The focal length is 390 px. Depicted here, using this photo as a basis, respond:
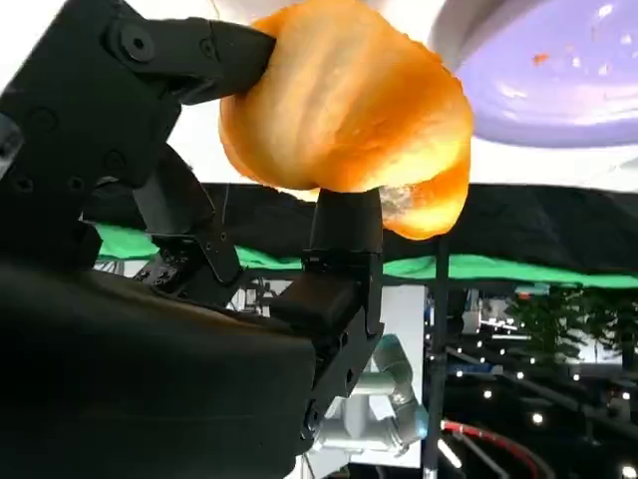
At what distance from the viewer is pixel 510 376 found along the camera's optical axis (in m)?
5.143

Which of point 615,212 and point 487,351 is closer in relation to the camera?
point 615,212

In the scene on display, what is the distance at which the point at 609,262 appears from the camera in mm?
731

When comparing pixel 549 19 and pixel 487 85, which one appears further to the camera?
pixel 487 85

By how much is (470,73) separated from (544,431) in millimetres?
5915

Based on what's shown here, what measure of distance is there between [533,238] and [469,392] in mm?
5075

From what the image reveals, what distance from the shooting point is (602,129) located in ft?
0.851

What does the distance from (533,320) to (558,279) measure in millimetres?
3668

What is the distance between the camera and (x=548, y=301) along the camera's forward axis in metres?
3.935

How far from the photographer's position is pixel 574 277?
79.8 centimetres

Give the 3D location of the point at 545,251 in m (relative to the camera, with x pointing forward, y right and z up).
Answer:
(0.726, 0.424, -0.016)

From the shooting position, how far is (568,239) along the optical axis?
28.41 inches

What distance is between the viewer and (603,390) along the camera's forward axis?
15.623 ft

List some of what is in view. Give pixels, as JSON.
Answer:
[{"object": "bread", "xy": [348, 106]}]

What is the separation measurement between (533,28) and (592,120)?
0.374 ft

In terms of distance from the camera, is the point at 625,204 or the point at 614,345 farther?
the point at 614,345

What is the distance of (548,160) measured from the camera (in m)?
0.376

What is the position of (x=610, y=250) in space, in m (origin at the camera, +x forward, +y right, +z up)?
(0.727, 0.548, -0.014)
